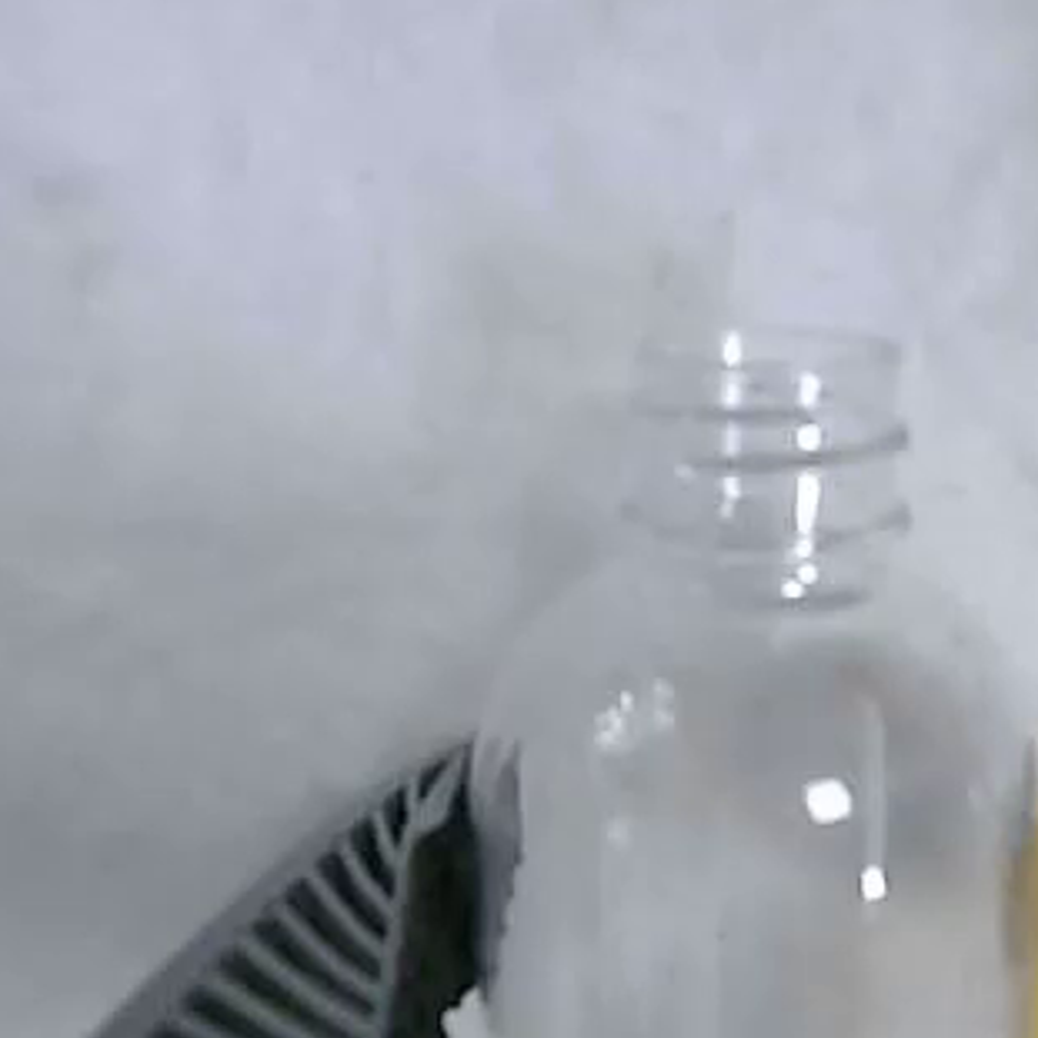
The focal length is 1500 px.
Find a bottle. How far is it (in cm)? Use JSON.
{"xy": [759, 775], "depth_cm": 13.6}
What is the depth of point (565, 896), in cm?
13.8
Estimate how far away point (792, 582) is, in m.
0.136
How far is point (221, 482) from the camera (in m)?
0.129
